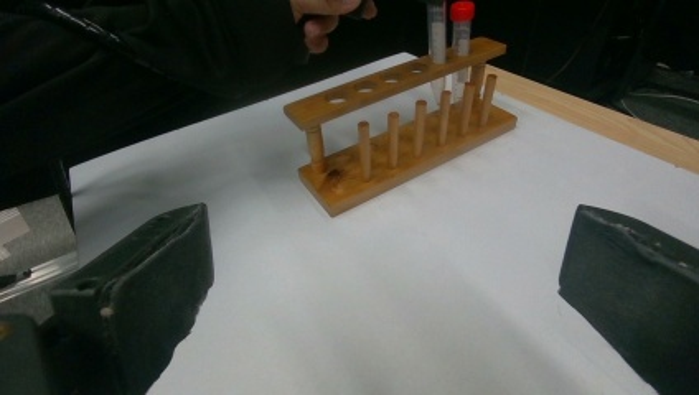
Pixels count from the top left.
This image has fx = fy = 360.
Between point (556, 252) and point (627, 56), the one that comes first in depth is point (556, 252).
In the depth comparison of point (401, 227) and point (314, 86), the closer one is point (401, 227).
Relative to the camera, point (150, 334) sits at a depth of six centimetres.
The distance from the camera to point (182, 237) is seven centimetres.
